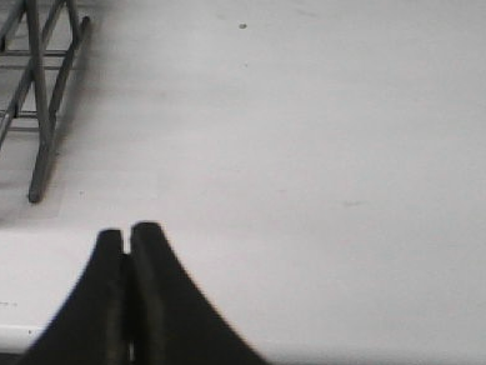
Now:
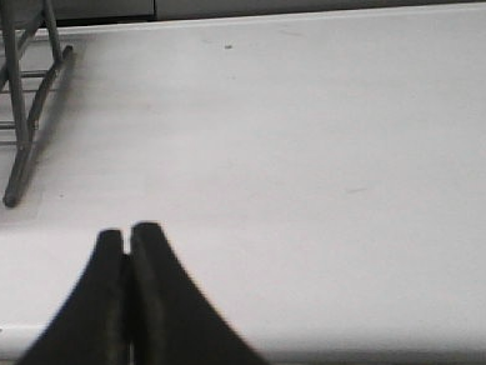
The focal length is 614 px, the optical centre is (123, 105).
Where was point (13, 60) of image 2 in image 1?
[37, 59]
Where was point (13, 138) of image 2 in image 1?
[35, 126]
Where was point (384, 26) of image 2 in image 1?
[398, 11]
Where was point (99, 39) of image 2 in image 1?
[116, 8]
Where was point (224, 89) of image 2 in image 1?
[236, 78]
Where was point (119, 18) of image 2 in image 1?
out of view
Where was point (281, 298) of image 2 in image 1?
[277, 315]
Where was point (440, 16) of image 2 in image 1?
[455, 2]
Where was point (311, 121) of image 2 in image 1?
[318, 122]
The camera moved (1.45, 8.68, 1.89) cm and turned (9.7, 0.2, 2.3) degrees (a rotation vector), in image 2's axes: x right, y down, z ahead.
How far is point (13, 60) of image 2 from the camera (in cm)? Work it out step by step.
Same point in image 1: (37, 59)
Lens distortion: small
With the camera's turn undone = (37, 59) rotated by (-9.7, -0.2, -2.3) degrees = (35, 167)
Disparity in y = 167 - 60 = 107 px
Pixels from centre = 167 - 105 = 62 px
Depth = (focal length * move down - pixels from centre * move ahead) / disparity = (614 * 8.68 - 62 * 1.89) / 107 = (5329.52 - 117.18) / 107 = 5212.34 / 107 = 48.7 cm
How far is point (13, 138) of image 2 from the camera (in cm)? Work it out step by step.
Same point in image 1: (35, 126)
Lens distortion: small
With the camera's turn undone = (35, 126) rotated by (-9.7, -0.2, -2.3) degrees = (34, 235)
Disparity in y = 235 - 138 = 97 px
Pixels from centre = 235 - 105 = 130 px
Depth = (focal length * move down - pixels from centre * move ahead) / disparity = (614 * 8.68 - 130 * 1.89) / 97 = (5329.52 - 245.7) / 97 = 5083.82 / 97 = 52.4 cm
